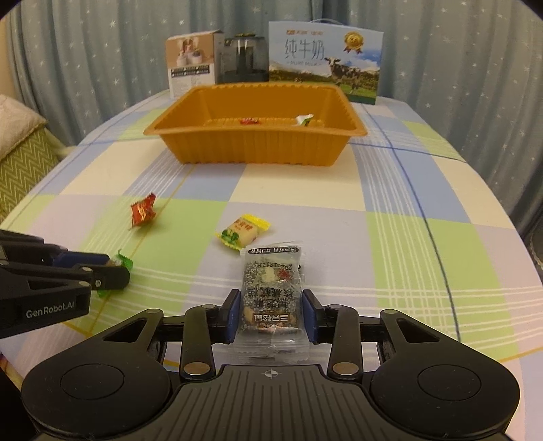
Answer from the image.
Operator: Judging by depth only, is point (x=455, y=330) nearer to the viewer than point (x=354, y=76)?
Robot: Yes
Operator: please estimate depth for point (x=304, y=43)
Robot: 47.0 cm
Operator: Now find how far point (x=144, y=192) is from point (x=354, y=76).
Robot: 53.8 cm
